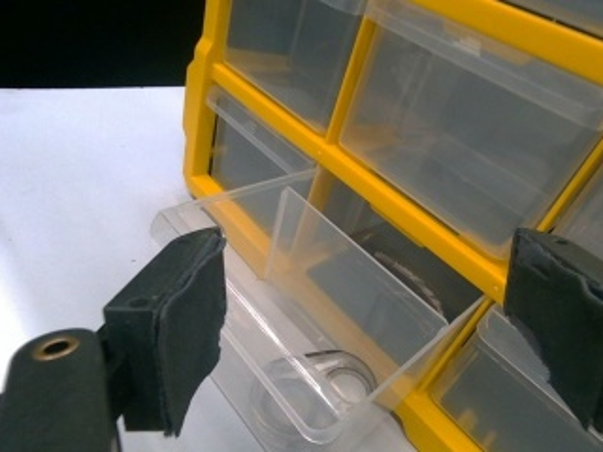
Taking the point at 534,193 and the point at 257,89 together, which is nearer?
the point at 534,193

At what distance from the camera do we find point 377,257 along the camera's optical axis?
23.6 centimetres

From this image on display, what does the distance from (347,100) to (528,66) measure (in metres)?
0.095

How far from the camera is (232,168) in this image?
32.4 cm

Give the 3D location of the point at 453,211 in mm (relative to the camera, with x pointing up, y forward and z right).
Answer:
(7, 191, 73)

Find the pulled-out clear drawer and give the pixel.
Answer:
[309,311]

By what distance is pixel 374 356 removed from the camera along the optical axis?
8.58 inches

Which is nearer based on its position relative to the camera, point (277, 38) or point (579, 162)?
point (579, 162)

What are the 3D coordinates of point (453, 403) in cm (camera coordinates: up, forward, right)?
(-9.8, 21.8, 8.3)

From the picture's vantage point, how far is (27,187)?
12.87 inches

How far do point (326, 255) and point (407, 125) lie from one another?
80 millimetres

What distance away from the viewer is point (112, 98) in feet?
1.545

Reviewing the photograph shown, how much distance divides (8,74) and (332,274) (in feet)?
1.596

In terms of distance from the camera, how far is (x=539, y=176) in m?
0.158

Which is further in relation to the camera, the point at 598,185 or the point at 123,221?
the point at 123,221

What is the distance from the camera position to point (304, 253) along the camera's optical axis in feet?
0.776

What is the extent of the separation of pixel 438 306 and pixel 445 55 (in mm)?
123

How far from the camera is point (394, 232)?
221mm
